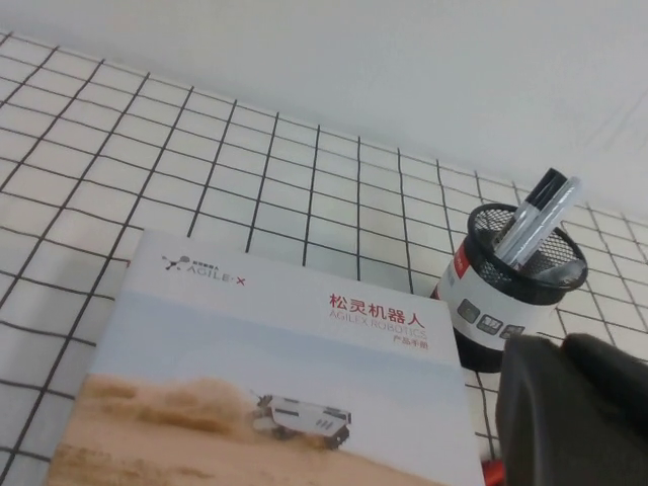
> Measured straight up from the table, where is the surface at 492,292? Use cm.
7.4
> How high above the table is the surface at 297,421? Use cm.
6.1
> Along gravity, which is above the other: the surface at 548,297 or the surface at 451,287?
surface at 548,297
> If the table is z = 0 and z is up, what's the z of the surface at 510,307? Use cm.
6.9
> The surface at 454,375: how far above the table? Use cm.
6.1
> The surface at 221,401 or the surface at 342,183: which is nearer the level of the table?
surface at 342,183
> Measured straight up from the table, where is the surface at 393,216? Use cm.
0.0
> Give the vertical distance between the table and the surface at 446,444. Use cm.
6.1
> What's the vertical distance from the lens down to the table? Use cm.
32.7
